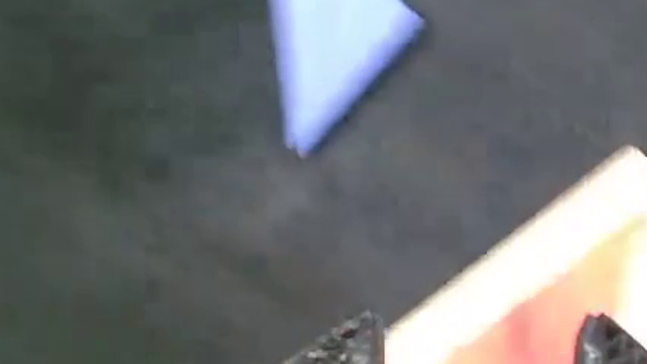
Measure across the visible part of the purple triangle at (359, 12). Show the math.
Actual size ≈ 3.7 cm
Edges: (272, 23), (409, 7)
Size in the image = √((409 − 272)² + (23 − 7)²) = 138 px
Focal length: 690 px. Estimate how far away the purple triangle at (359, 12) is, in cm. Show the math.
Distance from the camera = focal length × actual size ÷ size in the image = 690 × 3.7 ÷ 138 = 18.5 cm
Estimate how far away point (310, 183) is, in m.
0.195
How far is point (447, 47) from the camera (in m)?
0.191
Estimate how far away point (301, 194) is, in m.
0.195
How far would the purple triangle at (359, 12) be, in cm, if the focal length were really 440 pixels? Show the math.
Distance from the camera = focal length × actual size ÷ size in the image = 440 × 3.7 ÷ 138 = 11.8 cm
